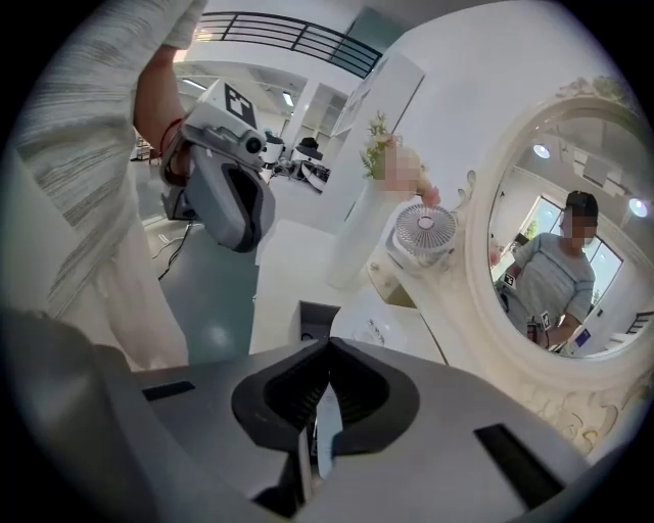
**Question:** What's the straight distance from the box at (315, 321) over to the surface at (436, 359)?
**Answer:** 21.0 centimetres

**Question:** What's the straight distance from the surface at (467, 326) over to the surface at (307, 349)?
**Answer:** 36.8 centimetres

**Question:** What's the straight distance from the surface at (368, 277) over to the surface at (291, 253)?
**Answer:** 23.0 centimetres

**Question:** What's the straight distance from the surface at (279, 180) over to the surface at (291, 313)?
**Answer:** 106.3 centimetres

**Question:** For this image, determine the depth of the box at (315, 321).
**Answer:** 23.6 centimetres

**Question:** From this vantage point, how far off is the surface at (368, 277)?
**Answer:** 44.8 centimetres

